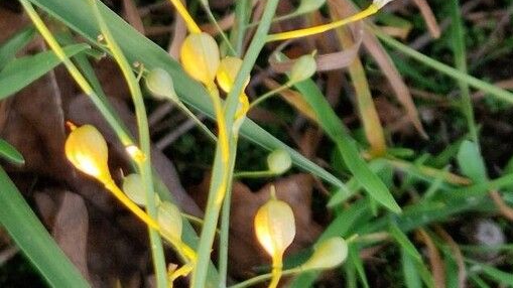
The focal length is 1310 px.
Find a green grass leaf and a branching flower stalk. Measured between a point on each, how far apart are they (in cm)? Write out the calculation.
Green grass leaf: pixel (347, 146), depth ≈ 21.2 cm
Branching flower stalk: pixel (143, 140), depth ≈ 16.3 cm
Offset in the image plane ≈ 2.8 cm
Depth offset = 21.2 - 16.3 = 4.9 cm
Distance = √(offset in the image plane² + depth offset²) = √(2.8² + 4.9²) = 5.6 cm
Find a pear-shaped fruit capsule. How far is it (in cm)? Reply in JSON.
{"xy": [275, 228], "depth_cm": 16.3}
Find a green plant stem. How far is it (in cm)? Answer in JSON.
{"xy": [244, 12], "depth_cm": 19.5}
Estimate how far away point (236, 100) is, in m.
0.163
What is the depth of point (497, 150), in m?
0.233
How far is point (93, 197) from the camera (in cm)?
21.1
